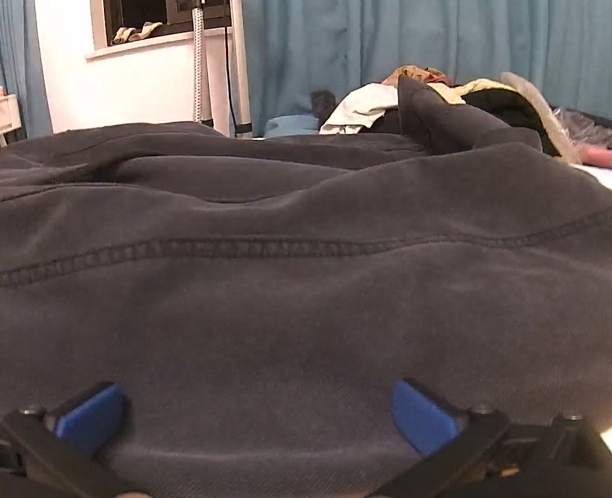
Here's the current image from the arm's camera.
In three-dimensional space, how far apart are the surface at (389, 11) and the surface at (172, 346), in cm? Just the number. 141.6
What is the direct line distance between the surface at (156, 271) and the surface at (69, 384), in cm? Just the number. 5.0
For the surface at (126, 53) and the surface at (392, 193), how much farther from the camera is the first, in cm? Just the number. 126.7
Does the surface at (93, 89) appear closer to the camera than the surface at (172, 346) in this picture? Answer yes or no. No
Where along the depth axis is the surface at (156, 271), counting from the camera, in cm? Just the number. 13.8
How far is the surface at (126, 53) located from the surface at (93, 89), in cm? Just the number. 22.7
which one closer to camera, the surface at (389, 11) or the surface at (69, 384)? surface at (69, 384)
